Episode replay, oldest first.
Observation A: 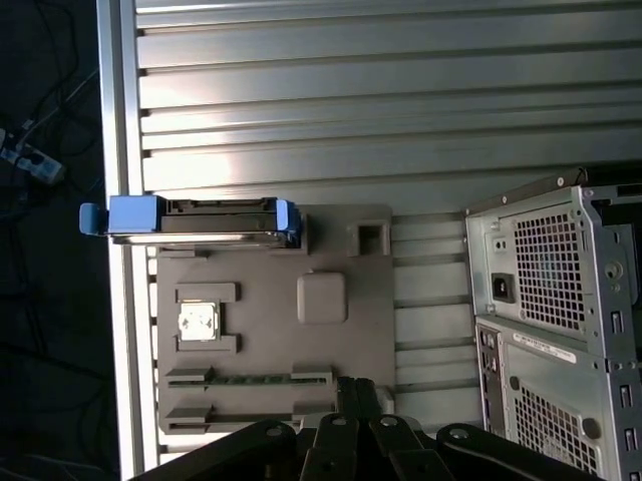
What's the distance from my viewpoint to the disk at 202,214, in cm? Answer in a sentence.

The camera is 22.0 cm from the disk at 202,214.

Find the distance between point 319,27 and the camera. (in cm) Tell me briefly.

About 38.0 cm from the camera.

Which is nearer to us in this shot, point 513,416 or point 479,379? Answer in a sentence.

Point 513,416 is in front.

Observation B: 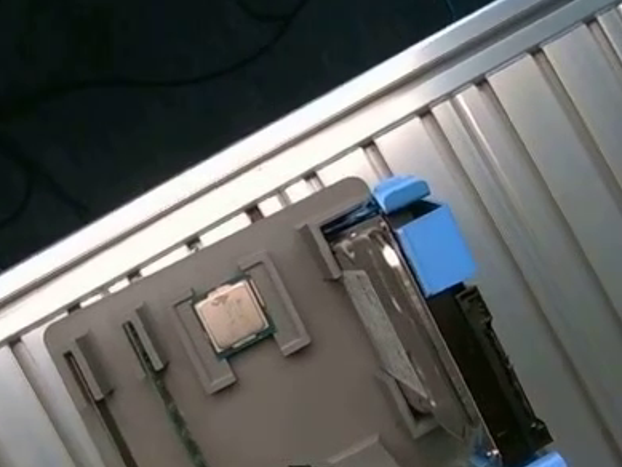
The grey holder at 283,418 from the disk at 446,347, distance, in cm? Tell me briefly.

~16.2 cm

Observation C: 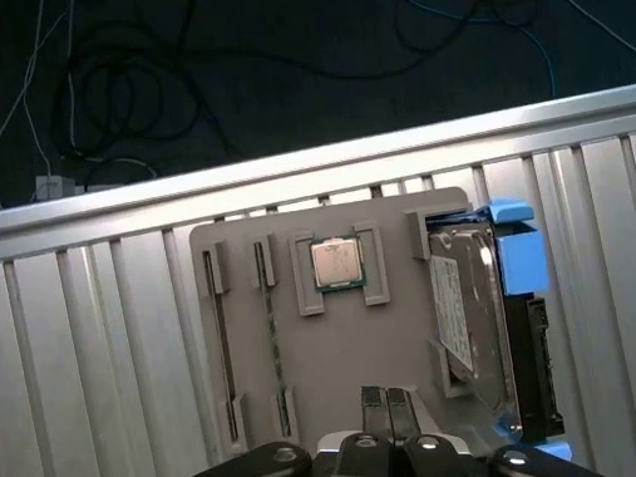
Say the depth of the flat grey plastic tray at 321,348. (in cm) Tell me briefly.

About 36.5 cm from the camera.

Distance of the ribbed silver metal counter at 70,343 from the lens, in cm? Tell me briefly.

37.7 cm from the camera.

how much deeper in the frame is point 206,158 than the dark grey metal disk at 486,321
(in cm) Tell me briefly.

95.0 cm behind.

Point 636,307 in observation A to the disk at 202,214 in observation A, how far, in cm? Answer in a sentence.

My estimate is 23.8 cm.

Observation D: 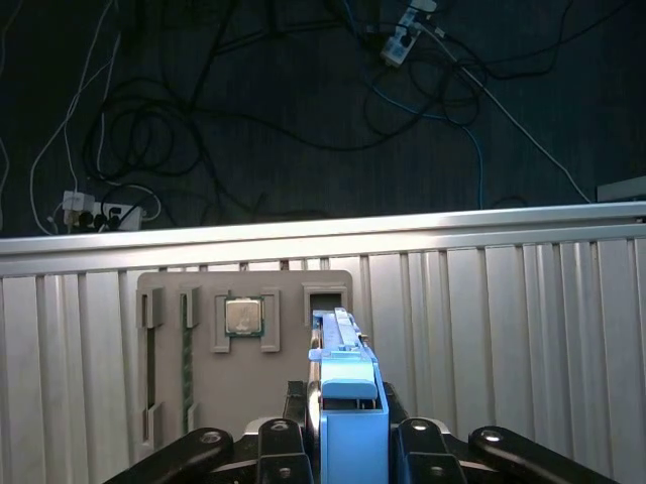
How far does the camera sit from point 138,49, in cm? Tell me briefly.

Estimated at 121.6 cm.

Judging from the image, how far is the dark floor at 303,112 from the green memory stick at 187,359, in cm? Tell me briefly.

Best guess: 100.3 cm.

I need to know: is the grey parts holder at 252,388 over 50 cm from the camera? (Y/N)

N

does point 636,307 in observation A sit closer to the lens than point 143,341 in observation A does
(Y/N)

Y

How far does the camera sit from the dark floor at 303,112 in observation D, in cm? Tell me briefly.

Estimated at 122.7 cm.

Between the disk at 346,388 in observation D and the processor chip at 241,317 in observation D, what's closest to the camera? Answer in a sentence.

The disk is closer.

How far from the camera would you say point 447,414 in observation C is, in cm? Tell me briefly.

Close to 36.3 cm.

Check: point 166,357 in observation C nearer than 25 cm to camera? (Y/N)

N

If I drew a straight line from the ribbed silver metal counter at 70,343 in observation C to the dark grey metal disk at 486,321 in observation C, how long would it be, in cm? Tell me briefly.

Looks like 30.2 cm.

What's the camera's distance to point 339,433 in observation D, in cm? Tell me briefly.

11.4 cm.

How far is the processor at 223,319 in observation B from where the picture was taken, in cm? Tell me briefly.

Approximately 34.8 cm.

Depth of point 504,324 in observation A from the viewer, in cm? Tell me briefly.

About 31.6 cm from the camera.

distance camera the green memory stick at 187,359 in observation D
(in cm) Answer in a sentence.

The depth is 37.2 cm.

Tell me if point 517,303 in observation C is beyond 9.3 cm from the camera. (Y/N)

Y

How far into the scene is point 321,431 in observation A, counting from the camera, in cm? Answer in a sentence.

It's 10.5 cm away.

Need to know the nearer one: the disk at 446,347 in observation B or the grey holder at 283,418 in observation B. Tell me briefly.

The disk, by the look of it.

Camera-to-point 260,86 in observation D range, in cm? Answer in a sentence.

The depth is 122.2 cm.

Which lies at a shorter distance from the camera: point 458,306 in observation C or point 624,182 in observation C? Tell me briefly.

Closer: point 458,306 in observation C

